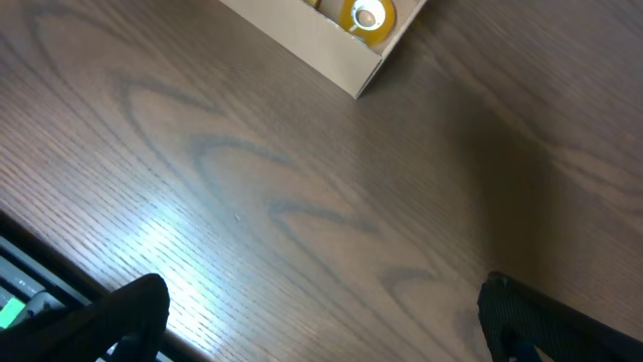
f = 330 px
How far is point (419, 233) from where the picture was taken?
Around 338 mm
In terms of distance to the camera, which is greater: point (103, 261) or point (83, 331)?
Point (103, 261)
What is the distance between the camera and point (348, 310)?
Around 326 mm
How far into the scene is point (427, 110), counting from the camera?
Around 346 mm
